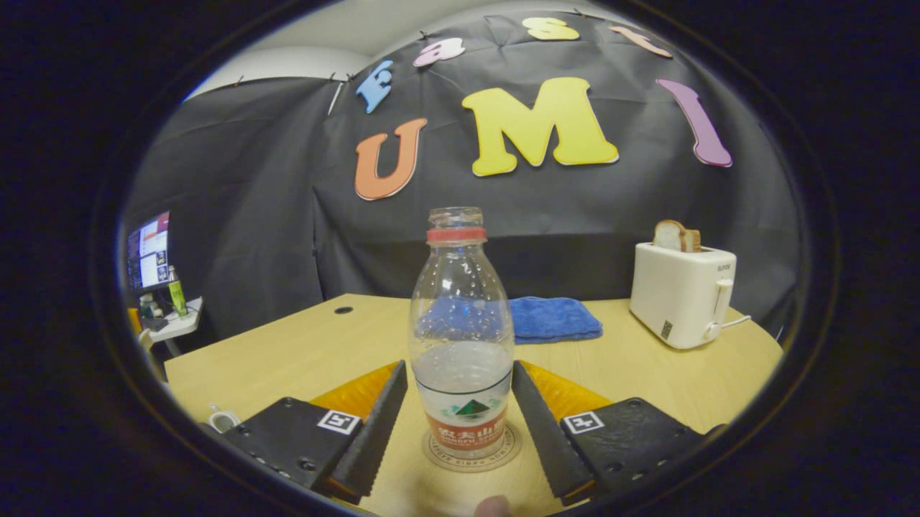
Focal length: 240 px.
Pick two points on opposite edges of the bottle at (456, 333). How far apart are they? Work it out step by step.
Real size ~ 5.7 cm
Endpoints: (409, 333), (513, 333)
Size in the image = 513 - 409 = 104 px
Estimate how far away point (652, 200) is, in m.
0.374
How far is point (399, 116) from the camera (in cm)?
61.8
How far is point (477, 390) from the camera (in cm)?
11.4
